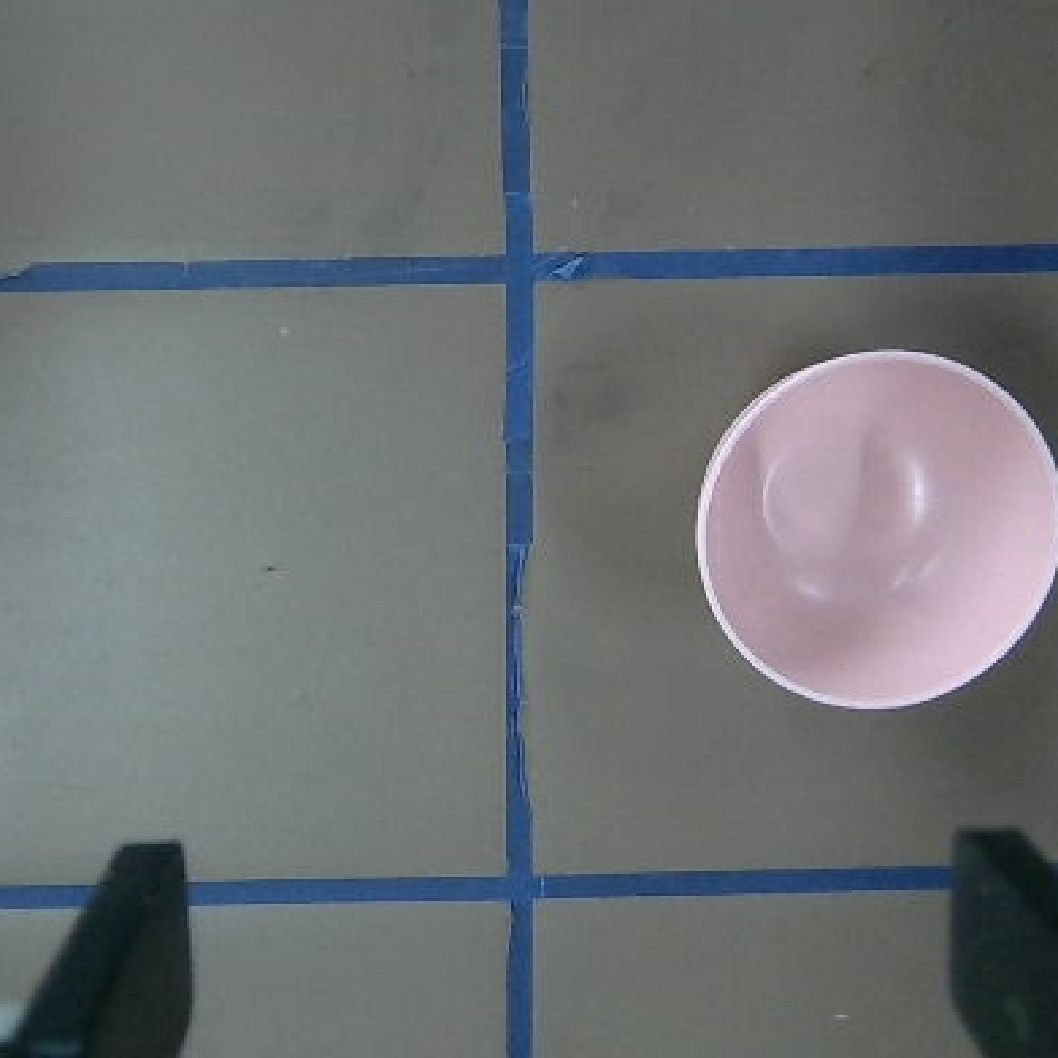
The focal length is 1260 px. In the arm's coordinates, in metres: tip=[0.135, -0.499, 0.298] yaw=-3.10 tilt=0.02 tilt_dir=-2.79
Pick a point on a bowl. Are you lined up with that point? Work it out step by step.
Bowl: at (883, 531)
Spot straight below the gripper: (494, 491)
Error right in the image ≈ 0.141 m
Error up in the image ≈ -0.018 m
Image right, in the arm's axes = (cos(yaw), sin(yaw)) = (cos(-3.10), sin(-3.10)) = (-0.999, -0.042)
Image up, in the arm's axes = (-sin(yaw), cos(yaw)) = (0.042, -0.999)
Move = error right × image right + error up × image up = 0.141 × (-0.999, -0.042) + (-0.018) × (0.042, -0.999) = (-0.142, 0.012) m
Target = tip + move = (0.135, -0.499) + (-0.142, 0.012) = (-0.007, -0.487) m
Distance to move = √((-0.142)² + 0.012²) = 0.143 m
Lined up (within 0.02 m)? 0.143 ≥ 0.02, so no
